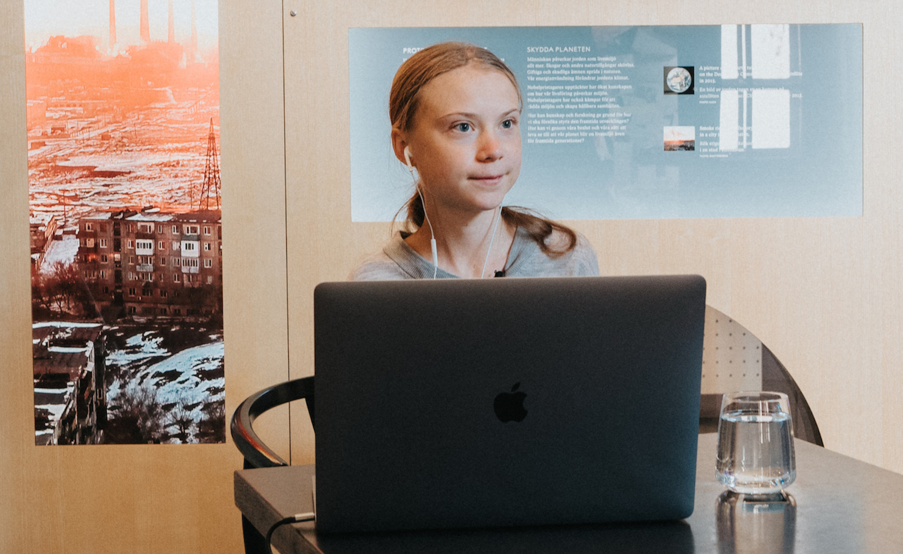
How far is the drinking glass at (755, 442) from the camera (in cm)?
160.2
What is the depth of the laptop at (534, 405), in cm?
149.9
